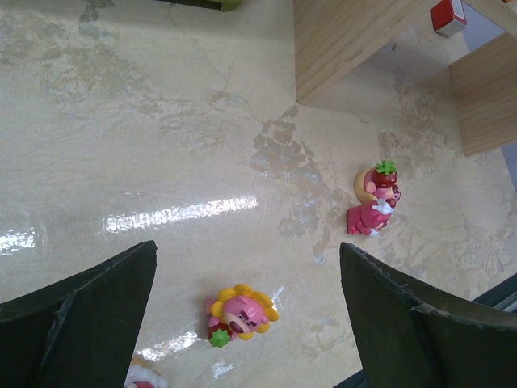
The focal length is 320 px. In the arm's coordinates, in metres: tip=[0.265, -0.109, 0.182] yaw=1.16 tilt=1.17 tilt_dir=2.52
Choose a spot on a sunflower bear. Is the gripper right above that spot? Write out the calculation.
Sunflower bear: at (241, 310)
Going straight down, the gripper lands at: (169, 267)
Offset right in the image ~ 0.052 m
Offset up in the image ~ -0.036 m
Image right, in the arm's axes = (cos(yaw), sin(yaw)) = (cos(1.16), sin(1.16)) = (0.399, 0.917)
Image up, in the arm's axes = (-sin(yaw), cos(yaw)) = (-0.917, 0.399)
Move = offset right * image right + offset up * image up = 0.052 * (0.399, 0.917) + (-0.036) * (-0.917, 0.399) = (0.054, 0.033) m
New position = tip + move = (0.265, -0.109) + (0.054, 0.033) = (0.319, -0.076) m
Distance to move = sqrt(0.054**2 + 0.033**2) = 0.063 m
Lined up (within 0.02 m)? 0.063 >= 0.02, so no
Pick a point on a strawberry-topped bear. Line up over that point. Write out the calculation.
Strawberry-topped bear: at (380, 182)
Going straight down, the gripper lands at: (169, 267)
Offset right in the image ~ 0.246 m
Offset up in the image ~ 0.111 m
Image right, in the arm's axes = (cos(yaw), sin(yaw)) = (cos(1.16), sin(1.16)) = (0.399, 0.917)
Image up, in the arm's axes = (-sin(yaw), cos(yaw)) = (-0.917, 0.399)
Move = offset right * image right + offset up * image up = 0.246 * (0.399, 0.917) + 0.111 * (-0.917, 0.399) = (-0.004, 0.270) m
New position = tip + move = (0.265, -0.109) + (-0.004, 0.270) = (0.261, 0.161) m
Distance to move = sqrt((-0.004)**2 + 0.270**2) = 0.270 m
Already lined up (within 0.02 m)? 0.270 >= 0.02, so no
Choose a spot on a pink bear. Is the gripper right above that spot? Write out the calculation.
Pink bear: at (371, 217)
Going straight down, the gripper lands at: (169, 267)
Offset right in the image ~ 0.224 m
Offset up in the image ~ 0.064 m
Image right, in the arm's axes = (cos(yaw), sin(yaw)) = (cos(1.16), sin(1.16)) = (0.399, 0.917)
Image up, in the arm's axes = (-sin(yaw), cos(yaw)) = (-0.917, 0.399)
Move = offset right * image right + offset up * image up = 0.224 * (0.399, 0.917) + 0.064 * (-0.917, 0.399) = (0.031, 0.231) m
New position = tip + move = (0.265, -0.109) + (0.031, 0.231) = (0.296, 0.122) m
Distance to move = sqrt(0.031**2 + 0.231**2) = 0.233 m
Lined up (within 0.02 m)? 0.233 >= 0.02, so no
